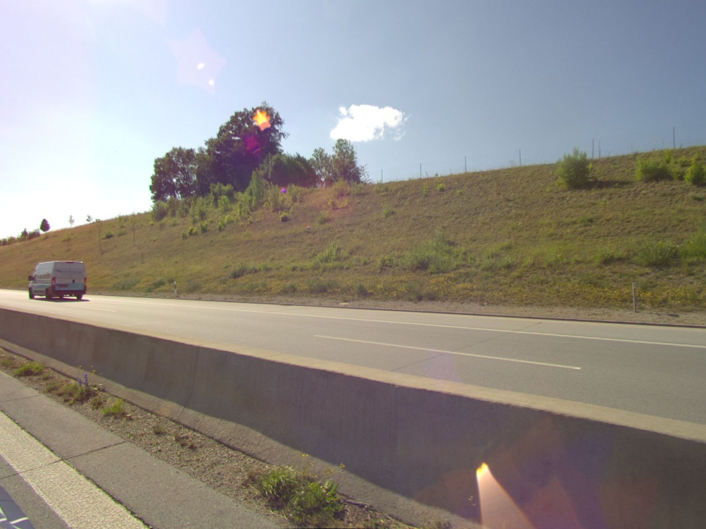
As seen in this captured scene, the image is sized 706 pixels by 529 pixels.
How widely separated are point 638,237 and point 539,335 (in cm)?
1206

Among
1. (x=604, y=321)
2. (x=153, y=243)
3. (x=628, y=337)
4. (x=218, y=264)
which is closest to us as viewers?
(x=628, y=337)

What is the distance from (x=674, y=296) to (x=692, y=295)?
48 cm

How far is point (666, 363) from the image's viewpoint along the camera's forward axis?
24.8 feet

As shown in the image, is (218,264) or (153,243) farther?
(153,243)

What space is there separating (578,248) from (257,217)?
41.2 meters

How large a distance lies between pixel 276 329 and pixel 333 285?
1258 centimetres

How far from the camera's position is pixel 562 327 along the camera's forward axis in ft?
39.5

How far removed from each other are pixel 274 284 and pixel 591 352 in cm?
2157

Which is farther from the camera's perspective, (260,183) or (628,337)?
(260,183)

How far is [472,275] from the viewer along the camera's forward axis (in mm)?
20994

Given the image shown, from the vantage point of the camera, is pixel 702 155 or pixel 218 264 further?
pixel 218 264

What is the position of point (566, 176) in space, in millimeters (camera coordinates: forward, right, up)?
(28474, 13430, 5420)

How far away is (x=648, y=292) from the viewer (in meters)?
15.7

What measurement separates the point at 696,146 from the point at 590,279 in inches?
724

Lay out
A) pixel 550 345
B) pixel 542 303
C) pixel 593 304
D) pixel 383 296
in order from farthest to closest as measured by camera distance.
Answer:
pixel 383 296, pixel 542 303, pixel 593 304, pixel 550 345

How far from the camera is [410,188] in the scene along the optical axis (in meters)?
42.2

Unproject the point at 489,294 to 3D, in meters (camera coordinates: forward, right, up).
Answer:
(18.76, 5.71, -1.23)

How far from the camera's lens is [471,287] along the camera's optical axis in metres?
19.8

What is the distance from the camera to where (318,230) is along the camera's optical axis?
38067mm

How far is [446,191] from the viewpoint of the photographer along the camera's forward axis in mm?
37004

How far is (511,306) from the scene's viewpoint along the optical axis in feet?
56.0

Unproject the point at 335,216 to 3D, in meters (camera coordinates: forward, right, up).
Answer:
(40.77, -1.69, 4.31)
